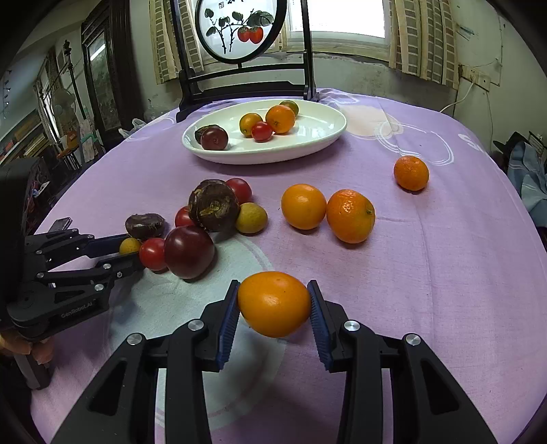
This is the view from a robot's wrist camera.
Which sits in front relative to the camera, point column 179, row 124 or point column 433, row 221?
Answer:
Point column 433, row 221.
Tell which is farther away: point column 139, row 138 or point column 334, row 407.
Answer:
Point column 139, row 138.
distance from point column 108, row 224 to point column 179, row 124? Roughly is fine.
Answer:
About 32 cm.
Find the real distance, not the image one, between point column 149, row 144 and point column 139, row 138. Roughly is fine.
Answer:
About 9 cm.
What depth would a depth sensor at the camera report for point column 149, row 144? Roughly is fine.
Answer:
About 37 cm.
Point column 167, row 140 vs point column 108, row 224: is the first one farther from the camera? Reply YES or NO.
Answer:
YES.
